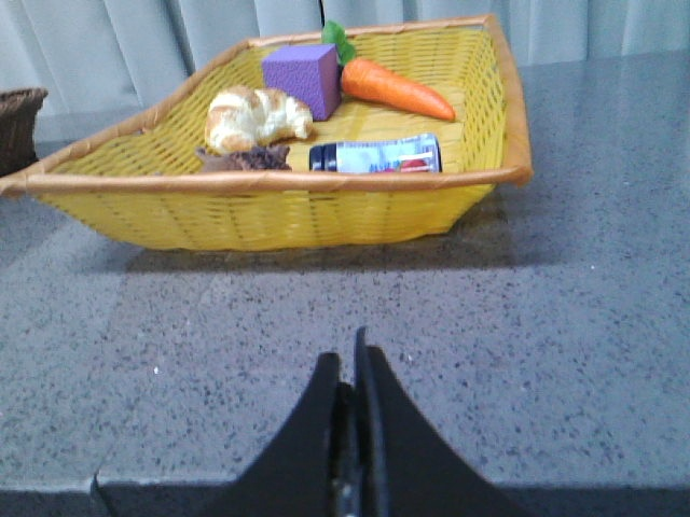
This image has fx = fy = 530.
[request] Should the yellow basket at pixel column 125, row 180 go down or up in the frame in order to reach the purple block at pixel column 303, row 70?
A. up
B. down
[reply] A
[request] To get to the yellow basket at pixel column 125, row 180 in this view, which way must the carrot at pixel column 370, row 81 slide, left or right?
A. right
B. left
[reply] B
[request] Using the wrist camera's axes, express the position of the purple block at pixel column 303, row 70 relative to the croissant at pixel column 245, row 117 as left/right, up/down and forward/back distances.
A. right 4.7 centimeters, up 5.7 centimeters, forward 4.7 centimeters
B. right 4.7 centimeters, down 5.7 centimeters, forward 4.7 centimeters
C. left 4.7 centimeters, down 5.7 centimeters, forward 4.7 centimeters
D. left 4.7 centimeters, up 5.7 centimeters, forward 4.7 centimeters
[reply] A
